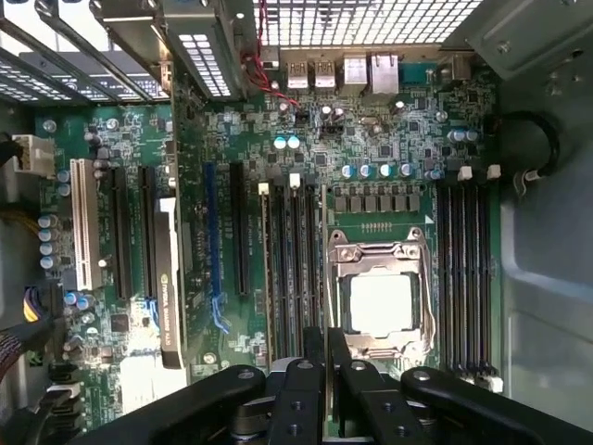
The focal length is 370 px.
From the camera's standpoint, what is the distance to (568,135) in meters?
0.199

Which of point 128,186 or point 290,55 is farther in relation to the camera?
point 128,186

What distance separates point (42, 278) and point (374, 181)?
0.240 m

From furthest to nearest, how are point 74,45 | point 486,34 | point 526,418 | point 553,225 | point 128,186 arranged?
1. point 128,186
2. point 553,225
3. point 486,34
4. point 74,45
5. point 526,418

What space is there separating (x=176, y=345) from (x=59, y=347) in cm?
11.7

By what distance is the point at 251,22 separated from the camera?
0.183 meters

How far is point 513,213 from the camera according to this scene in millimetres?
254

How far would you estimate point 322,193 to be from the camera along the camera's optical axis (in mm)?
255

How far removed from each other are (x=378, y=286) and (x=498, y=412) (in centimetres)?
17.1

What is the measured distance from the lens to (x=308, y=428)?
0.246 ft

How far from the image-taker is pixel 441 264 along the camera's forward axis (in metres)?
0.259

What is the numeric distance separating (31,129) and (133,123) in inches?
2.66

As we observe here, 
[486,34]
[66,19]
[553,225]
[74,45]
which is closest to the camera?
[66,19]

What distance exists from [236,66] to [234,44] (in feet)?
0.049

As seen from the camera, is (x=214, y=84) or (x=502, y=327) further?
(x=502, y=327)

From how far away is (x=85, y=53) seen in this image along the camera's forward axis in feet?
0.566

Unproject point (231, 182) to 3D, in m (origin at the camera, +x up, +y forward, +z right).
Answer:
(0.031, 0.251, -0.044)

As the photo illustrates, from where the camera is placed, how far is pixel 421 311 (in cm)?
25.7

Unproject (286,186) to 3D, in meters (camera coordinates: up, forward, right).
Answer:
(0.027, 0.247, -0.006)

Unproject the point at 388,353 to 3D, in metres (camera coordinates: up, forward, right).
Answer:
(-0.090, 0.257, 0.066)

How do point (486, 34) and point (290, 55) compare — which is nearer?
point (486, 34)

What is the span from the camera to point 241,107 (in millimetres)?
252

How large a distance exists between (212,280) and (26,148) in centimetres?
13.9
